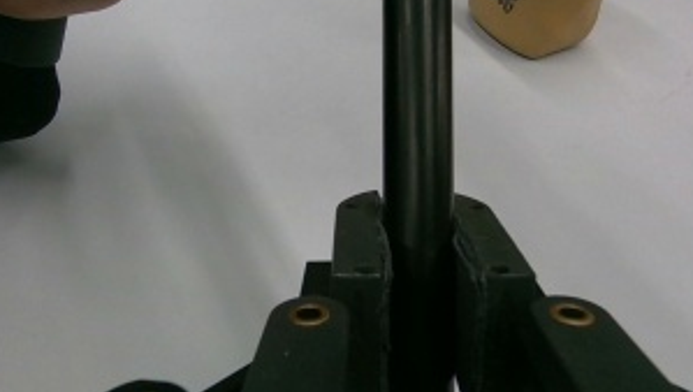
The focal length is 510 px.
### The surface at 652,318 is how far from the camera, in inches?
Looks like 8.0 inches.

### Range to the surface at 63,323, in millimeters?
It's 197 millimeters away.

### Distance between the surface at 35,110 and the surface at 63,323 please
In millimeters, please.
~101 millimeters

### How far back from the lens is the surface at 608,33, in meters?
0.348 meters or so.

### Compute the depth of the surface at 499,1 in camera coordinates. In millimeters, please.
Somewhere near 311 millimeters.

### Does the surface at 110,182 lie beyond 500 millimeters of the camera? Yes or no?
No.

